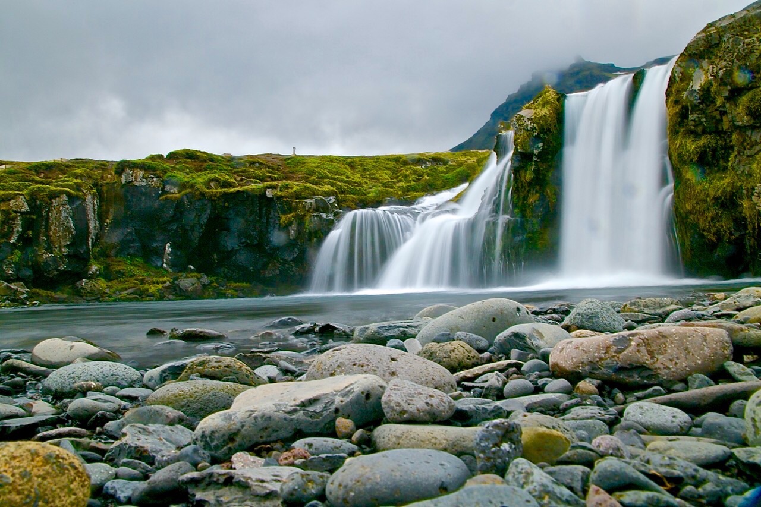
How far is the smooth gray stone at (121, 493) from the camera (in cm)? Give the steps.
Opposite edges: (104, 484), (141, 488)
Actual span ≈ 22.0 cm
Span in pixels = sqrt((141 - 104)^2 + (488 - 484)^2) = 37 px
Focal length ≈ 510 px
Depth = focal length * actual span / span in pixels = 510 * 22.0 / 37 = 303.2 cm
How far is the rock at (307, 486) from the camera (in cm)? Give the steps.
Opposite edges: (279, 489), (325, 489)
Actual span ≈ 25.0 cm
Span in pixels = 325 - 279 = 46 px
Depth = focal length * actual span / span in pixels = 510 * 25.0 / 46 = 277.2 cm
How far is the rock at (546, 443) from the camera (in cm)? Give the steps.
Opposite edges: (522, 445), (570, 445)
Actual span ≈ 28.3 cm
Span in pixels = 570 - 522 = 48 px
Depth = focal length * actual span / span in pixels = 510 * 28.3 / 48 = 300.7 cm
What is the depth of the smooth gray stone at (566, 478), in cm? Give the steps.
Opposite edges: (543, 467), (584, 496)
Actual span ≈ 25.4 cm
Span in pixels = sqrt((584 - 543)^2 + (496 - 467)^2) = 50 px
Depth = focal length * actual span / span in pixels = 510 * 25.4 / 50 = 259.1 cm
